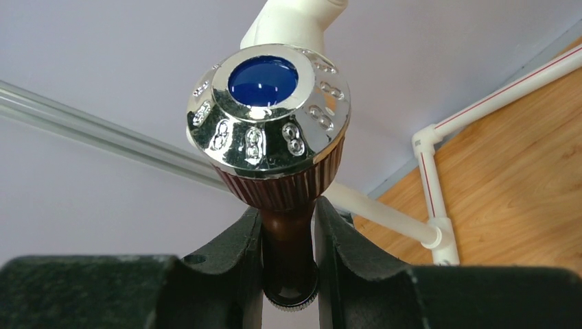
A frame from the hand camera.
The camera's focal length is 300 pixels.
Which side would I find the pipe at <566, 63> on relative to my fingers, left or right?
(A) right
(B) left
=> A
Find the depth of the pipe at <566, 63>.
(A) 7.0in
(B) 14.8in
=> B
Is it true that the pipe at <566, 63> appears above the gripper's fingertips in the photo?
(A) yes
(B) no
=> A
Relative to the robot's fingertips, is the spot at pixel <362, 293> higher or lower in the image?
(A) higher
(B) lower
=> B
